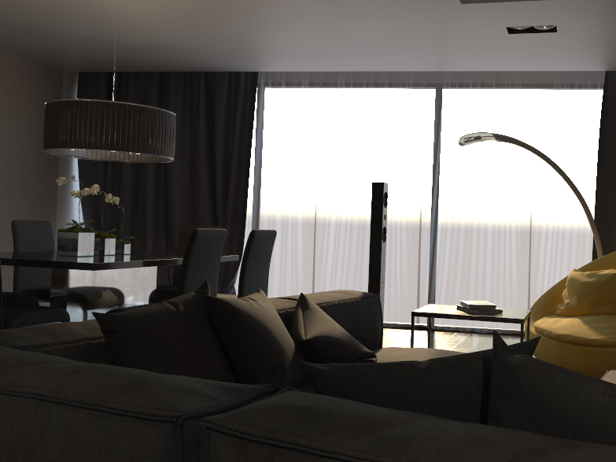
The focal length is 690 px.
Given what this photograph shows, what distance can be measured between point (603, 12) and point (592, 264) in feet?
6.28

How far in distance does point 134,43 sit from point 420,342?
141 inches

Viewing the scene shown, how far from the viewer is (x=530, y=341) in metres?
1.32

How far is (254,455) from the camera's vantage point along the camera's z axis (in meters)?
1.12

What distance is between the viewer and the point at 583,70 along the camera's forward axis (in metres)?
5.94

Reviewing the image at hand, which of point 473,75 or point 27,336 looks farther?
point 473,75

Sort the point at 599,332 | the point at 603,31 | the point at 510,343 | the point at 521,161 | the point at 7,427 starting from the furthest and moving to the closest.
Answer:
the point at 521,161
the point at 510,343
the point at 603,31
the point at 599,332
the point at 7,427

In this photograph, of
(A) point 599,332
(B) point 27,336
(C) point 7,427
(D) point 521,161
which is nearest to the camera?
(C) point 7,427

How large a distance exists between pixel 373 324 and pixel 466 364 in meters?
2.16

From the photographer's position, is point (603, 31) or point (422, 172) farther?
point (422, 172)

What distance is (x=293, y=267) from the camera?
7.29 metres

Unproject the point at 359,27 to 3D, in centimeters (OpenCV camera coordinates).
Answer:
(39, -152, 516)

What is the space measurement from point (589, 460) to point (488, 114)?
19.9 ft

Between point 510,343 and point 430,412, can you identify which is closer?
point 430,412

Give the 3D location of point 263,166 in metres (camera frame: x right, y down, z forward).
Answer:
(-0.45, -0.68, 7.36)

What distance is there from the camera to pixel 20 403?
1413 millimetres

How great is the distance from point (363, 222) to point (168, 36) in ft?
8.42

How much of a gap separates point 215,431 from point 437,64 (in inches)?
214

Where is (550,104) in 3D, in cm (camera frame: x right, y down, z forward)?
(238, -125, 654)

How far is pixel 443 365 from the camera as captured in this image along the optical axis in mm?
1338

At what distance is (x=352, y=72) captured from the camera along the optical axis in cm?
712

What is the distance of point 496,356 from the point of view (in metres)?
1.22

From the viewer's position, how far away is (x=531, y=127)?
6.57 metres
